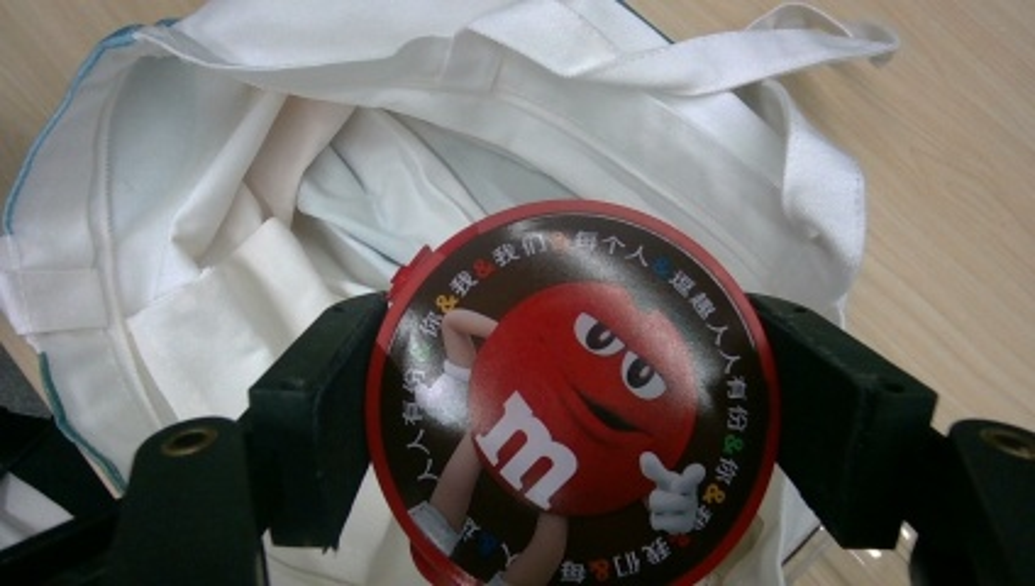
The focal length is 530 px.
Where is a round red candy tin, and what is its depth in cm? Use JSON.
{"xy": [572, 401], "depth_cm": 7.6}
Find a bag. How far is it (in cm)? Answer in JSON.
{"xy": [279, 140], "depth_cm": 25.0}
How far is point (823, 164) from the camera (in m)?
0.16
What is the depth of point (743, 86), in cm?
21.3
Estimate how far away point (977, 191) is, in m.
0.29
